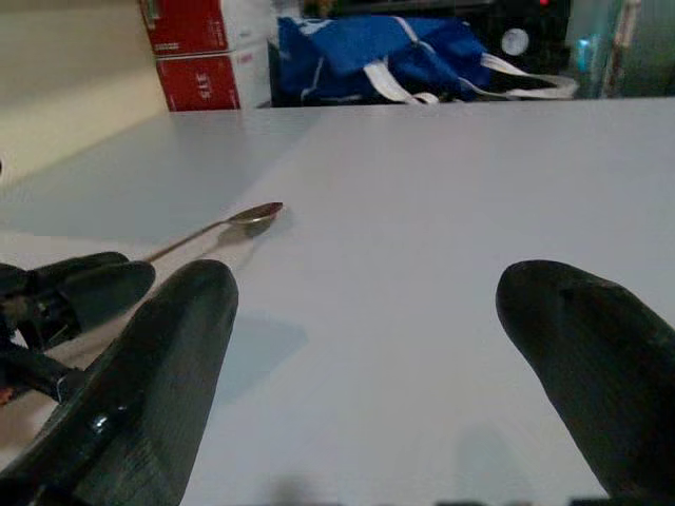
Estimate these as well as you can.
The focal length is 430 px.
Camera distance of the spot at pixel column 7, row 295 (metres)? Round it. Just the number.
0.18

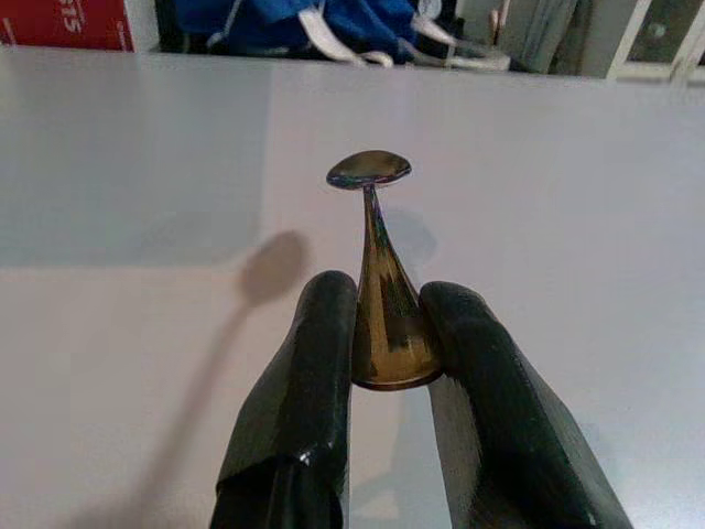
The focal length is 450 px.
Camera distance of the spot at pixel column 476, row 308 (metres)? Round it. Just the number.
0.08

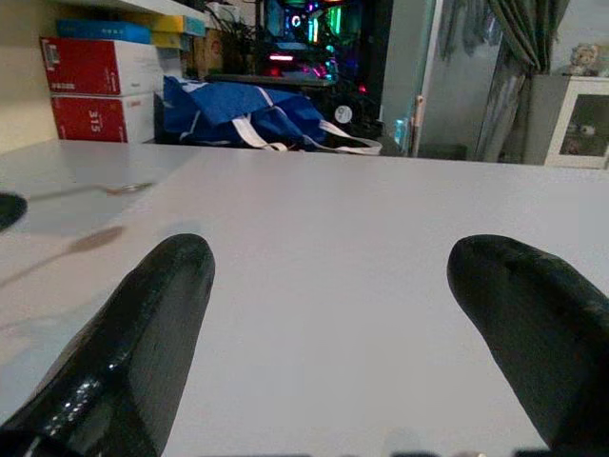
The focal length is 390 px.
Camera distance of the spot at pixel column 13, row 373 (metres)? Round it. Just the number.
0.22

